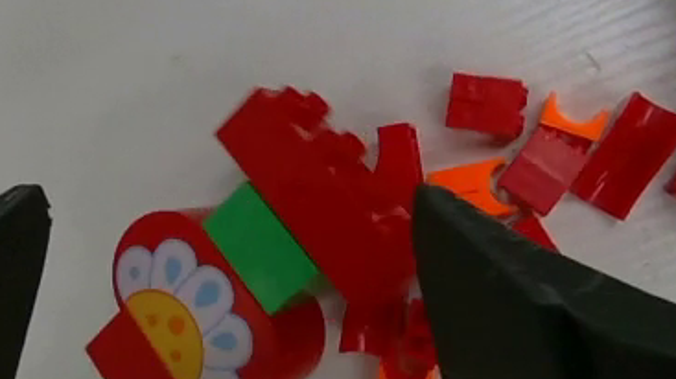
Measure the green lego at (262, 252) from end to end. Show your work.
True size ≈ 3.1 cm
Edges: (224, 203), (295, 294)
Size in the image = √((295 - 224)² + (294 - 203)²) = 115 px
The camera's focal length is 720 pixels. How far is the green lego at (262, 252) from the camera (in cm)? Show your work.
Depth = focal length · true size / size in the image = 720 · 3.1 / 115 = 19.4 cm
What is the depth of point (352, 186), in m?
0.189
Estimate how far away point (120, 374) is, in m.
0.208
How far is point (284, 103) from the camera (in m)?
0.200
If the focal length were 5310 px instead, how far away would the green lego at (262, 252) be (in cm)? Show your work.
Depth = focal length · true size / size in the image = 5310 · 3.1 / 115 = 143.1 cm
